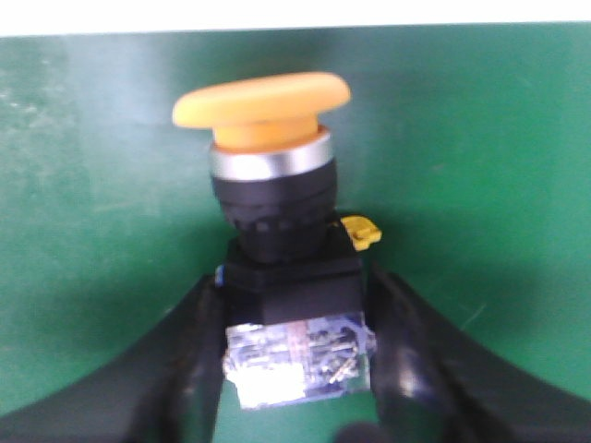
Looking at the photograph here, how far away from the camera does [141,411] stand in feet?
0.257

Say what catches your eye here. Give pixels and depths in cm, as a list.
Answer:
- switch (278, 250): 10.2 cm

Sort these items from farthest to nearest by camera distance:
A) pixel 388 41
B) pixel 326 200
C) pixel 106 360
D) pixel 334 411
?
1. pixel 334 411
2. pixel 388 41
3. pixel 326 200
4. pixel 106 360

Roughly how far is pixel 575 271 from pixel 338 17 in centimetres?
10.9

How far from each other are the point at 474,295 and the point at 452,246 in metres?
0.019

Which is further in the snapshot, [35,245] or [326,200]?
[35,245]

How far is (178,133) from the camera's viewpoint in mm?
122

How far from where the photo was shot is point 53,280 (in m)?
0.130

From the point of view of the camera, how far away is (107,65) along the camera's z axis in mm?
116

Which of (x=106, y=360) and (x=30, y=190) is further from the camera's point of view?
(x=30, y=190)

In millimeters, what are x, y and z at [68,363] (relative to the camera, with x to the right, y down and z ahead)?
(-68, 48, 137)

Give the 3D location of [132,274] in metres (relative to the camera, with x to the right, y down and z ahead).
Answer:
(-0.047, 0.021, 0.132)

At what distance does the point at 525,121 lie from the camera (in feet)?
0.433

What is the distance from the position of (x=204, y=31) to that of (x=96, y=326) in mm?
89

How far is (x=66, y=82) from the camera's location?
11.6 cm

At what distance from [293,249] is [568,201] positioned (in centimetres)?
9.2

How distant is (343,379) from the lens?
0.114 m

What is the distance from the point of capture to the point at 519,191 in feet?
0.452
